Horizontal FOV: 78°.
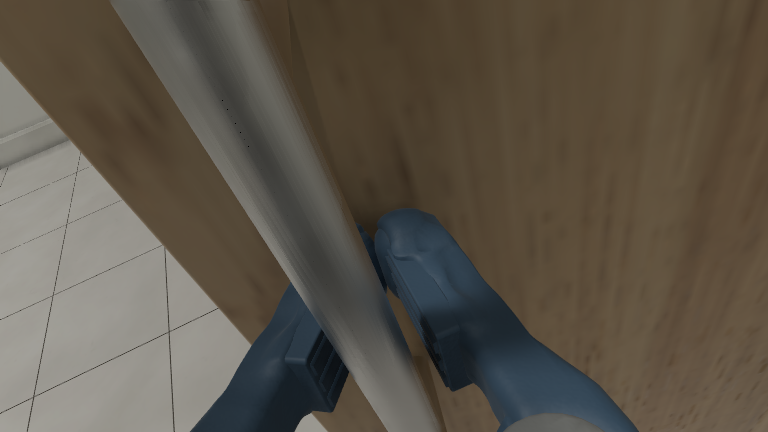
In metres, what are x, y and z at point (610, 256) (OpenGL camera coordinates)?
(0.069, -0.012, -0.146)

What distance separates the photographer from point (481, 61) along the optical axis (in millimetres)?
95

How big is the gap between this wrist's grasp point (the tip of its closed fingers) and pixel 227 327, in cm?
95.7

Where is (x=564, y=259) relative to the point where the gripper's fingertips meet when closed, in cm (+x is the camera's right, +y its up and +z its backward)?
(5.5, -0.5, -2.0)

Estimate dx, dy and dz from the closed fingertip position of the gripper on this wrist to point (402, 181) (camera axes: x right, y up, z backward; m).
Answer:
(0.005, 0.016, 0.011)

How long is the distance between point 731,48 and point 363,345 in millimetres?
101

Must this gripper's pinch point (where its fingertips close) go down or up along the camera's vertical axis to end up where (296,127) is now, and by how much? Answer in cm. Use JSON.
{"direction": "up", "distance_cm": 1.8}

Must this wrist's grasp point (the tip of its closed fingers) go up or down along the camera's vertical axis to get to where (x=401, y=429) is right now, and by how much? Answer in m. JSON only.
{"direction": "down", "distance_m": 0.037}

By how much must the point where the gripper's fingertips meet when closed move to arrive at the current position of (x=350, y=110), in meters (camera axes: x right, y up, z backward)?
(-0.006, 0.030, 0.026)

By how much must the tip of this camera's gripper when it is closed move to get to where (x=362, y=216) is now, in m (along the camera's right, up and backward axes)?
(-0.005, 0.008, 0.005)

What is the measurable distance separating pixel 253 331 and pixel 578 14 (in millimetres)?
116

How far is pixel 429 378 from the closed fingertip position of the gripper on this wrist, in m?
0.062

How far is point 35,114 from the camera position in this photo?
5.782 ft

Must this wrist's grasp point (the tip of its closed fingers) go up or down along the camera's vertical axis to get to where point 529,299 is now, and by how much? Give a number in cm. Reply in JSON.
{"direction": "down", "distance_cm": 1.9}

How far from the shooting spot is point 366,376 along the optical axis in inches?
3.29

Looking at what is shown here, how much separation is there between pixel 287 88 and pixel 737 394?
0.294m

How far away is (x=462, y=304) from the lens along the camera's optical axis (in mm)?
88

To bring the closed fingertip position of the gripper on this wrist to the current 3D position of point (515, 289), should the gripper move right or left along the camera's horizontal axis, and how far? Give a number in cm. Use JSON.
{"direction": "right", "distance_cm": 4.2}

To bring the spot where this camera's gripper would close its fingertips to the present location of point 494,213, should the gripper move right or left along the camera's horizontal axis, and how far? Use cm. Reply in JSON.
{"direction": "right", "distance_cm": 3.0}

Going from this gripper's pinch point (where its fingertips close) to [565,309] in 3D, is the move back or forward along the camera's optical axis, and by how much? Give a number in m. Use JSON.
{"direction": "forward", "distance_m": 0.039}
